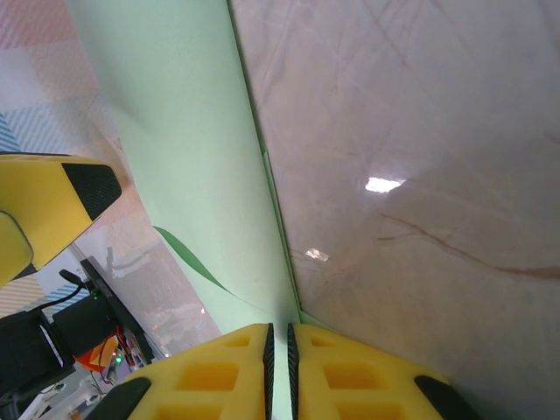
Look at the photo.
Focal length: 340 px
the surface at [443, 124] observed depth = 4.3cm.
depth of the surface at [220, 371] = 7.0cm.
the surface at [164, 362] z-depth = 6.9cm.
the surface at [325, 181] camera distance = 6.3cm.
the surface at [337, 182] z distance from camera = 6.1cm.
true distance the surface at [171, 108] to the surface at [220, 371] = 6.8cm.
